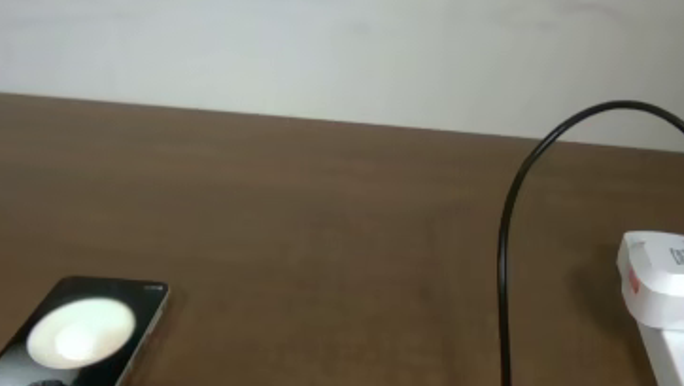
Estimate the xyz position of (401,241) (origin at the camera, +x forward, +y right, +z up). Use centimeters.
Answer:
(44.9, 4.4, -3.5)

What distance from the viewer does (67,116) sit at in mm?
639

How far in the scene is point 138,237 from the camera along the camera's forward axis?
44.7 cm

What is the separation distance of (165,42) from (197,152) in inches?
5.42

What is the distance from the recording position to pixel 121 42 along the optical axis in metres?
0.638

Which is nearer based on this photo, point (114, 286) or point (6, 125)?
point (114, 286)

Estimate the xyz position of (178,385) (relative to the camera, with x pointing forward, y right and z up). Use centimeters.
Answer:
(32.7, -8.6, -10.1)

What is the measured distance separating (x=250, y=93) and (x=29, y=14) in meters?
0.238

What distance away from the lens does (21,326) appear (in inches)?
14.41

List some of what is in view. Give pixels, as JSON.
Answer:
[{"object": "cable", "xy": [501, 347]}]

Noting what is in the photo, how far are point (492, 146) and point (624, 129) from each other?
13.4 centimetres

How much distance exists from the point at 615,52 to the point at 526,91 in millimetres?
88

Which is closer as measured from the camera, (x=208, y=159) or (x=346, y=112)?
(x=208, y=159)

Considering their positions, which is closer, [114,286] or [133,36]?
[114,286]

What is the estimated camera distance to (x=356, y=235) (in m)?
0.453

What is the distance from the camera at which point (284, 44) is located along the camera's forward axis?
0.610 m

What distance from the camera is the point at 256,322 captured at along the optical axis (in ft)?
1.216

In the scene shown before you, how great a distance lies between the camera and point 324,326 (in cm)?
36.8
